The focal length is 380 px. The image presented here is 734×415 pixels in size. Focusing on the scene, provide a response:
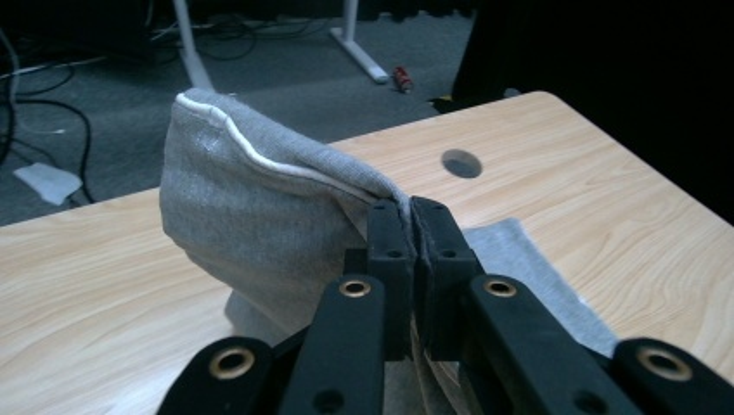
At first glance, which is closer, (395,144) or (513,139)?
(395,144)

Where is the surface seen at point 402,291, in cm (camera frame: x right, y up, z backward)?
(0.7, -1.8, -7.9)

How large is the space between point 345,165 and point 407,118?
59.15 inches

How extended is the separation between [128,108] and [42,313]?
131.9 cm

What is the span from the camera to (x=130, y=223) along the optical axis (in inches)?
12.70

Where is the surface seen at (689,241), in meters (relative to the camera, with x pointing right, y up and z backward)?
(0.358, -0.037, -0.414)

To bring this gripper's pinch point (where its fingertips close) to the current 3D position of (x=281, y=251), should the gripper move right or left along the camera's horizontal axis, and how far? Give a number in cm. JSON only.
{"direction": "left", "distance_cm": 4.4}

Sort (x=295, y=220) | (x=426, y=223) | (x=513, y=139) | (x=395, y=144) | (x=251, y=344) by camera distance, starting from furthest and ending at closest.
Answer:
(x=513, y=139) > (x=395, y=144) > (x=295, y=220) > (x=426, y=223) > (x=251, y=344)

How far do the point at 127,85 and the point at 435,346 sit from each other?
1.703 m

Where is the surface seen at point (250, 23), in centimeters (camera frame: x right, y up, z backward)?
(-58.8, 92.9, -187.8)

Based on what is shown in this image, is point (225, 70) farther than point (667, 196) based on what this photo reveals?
Yes

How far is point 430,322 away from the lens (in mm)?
83

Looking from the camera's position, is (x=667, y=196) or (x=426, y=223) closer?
(x=426, y=223)

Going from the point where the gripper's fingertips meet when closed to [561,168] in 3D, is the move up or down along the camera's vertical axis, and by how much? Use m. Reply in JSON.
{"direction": "up", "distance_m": 0.056}

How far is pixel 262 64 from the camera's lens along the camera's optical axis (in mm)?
1657

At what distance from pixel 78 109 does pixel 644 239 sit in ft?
5.335

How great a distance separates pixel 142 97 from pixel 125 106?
0.241 feet

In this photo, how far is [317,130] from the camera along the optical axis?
1419mm

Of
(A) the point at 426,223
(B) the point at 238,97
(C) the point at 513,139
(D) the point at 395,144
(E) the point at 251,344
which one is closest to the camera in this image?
(E) the point at 251,344

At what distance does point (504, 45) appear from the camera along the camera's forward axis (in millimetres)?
1216

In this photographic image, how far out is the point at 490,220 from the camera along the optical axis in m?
0.389

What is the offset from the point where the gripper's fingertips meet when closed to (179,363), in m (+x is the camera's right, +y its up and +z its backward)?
(-0.139, -0.100, -0.144)

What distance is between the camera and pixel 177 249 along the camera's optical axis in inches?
12.35

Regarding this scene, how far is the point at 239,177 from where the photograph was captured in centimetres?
13.6

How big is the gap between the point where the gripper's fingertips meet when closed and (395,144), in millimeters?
343

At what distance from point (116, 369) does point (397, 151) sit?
327mm

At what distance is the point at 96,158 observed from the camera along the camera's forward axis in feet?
3.842
